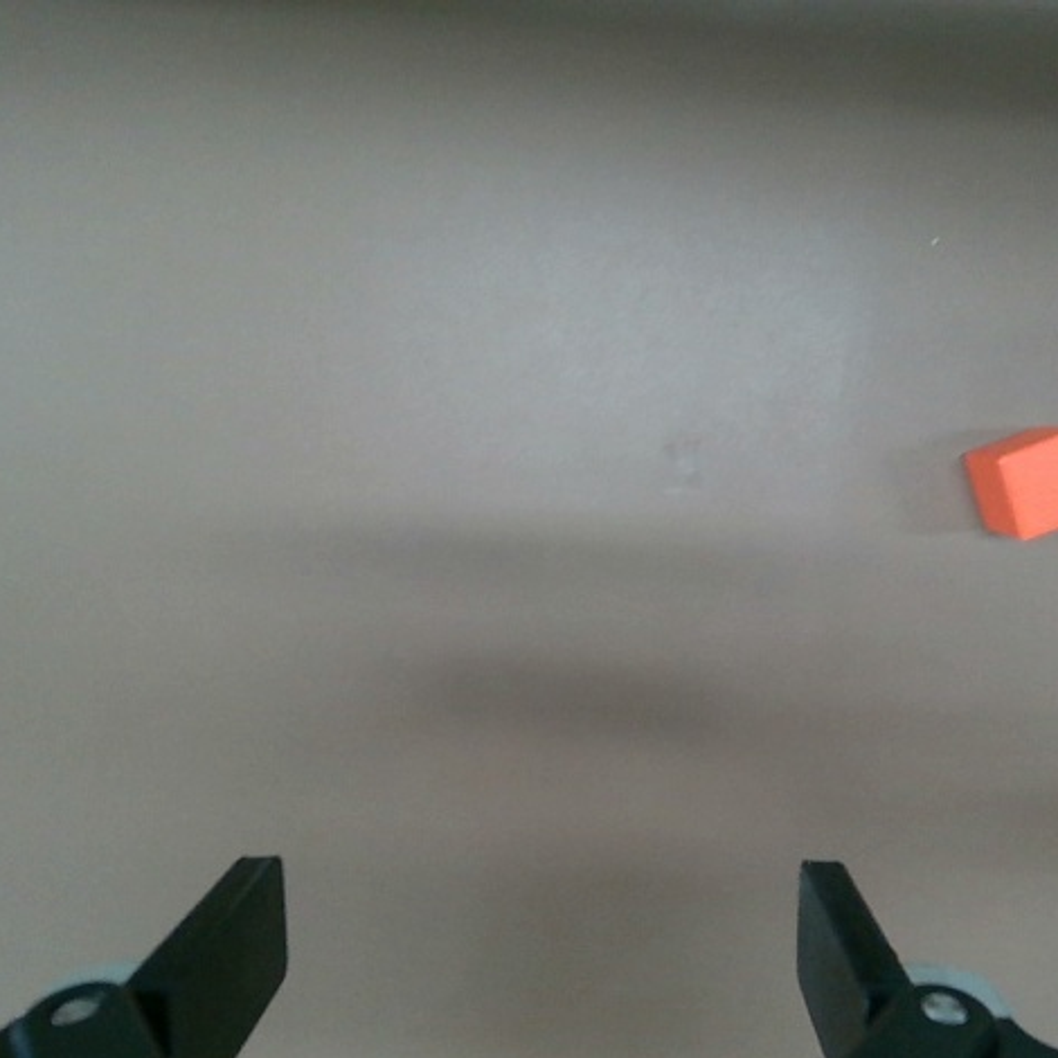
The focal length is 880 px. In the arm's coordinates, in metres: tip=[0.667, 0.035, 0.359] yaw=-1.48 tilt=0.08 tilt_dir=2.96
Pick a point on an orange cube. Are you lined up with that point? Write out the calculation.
Orange cube: at (1034, 478)
Going straight down, the gripper lands at: (594, 554)
Gap right in the image ≈ 0.241 m
Gap up in the image ≈ 0.046 m
Image right, in the arm's axes = (cos(yaw), sin(yaw)) = (cos(-1.48), sin(-1.48)) = (0.091, -0.996)
Image up, in the arm's axes = (-sin(yaw), cos(yaw)) = (0.996, 0.091)
Move = gap right × image right + gap up × image up = 0.241 × (0.091, -0.996) + 0.046 × (0.996, 0.091) = (0.068, -0.236) m
New position = tip + move = (0.667, 0.035) + (0.068, -0.236) = (0.735, -0.201) m
Length of the move = √(0.068² + (-0.236)²) = 0.246 m
Lined up (within 0.02 m)? 0.246 ≥ 0.02, so no
